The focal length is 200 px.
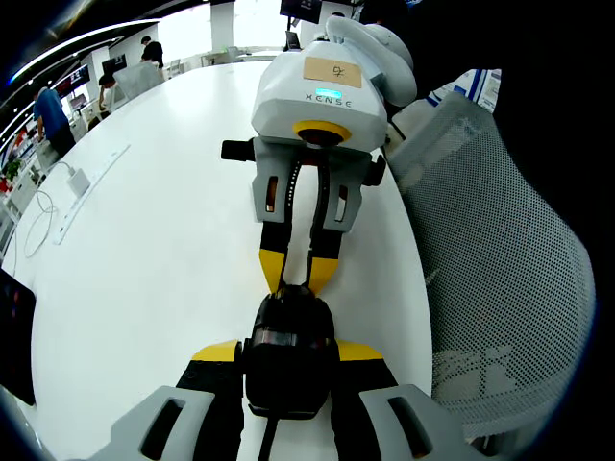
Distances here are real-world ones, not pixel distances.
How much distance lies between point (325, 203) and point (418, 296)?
15.3 centimetres

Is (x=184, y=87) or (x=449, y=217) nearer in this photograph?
(x=449, y=217)

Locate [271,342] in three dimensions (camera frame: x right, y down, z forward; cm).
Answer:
(-1.1, 4.3, 8.1)

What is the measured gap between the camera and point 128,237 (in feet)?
0.670

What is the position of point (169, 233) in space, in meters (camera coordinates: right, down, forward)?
(-0.153, -0.011, 0.213)

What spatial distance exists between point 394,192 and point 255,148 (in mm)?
238

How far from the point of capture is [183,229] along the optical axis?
219mm

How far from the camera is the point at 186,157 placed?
30.0 centimetres

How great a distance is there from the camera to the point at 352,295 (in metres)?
0.193

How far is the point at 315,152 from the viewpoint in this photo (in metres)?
0.143

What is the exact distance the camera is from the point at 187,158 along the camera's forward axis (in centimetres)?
29.8

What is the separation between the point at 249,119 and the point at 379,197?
0.328 meters

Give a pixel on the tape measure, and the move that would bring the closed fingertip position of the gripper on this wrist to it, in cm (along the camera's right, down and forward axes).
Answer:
(285, 351), offset (-0.8, -1.2, -3.6)

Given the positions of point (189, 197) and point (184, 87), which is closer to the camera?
point (189, 197)

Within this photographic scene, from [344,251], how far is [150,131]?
21.85 inches

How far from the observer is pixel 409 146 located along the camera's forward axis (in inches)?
11.49

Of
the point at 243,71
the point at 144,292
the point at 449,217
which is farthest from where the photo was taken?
the point at 243,71

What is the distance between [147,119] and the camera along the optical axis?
433 mm
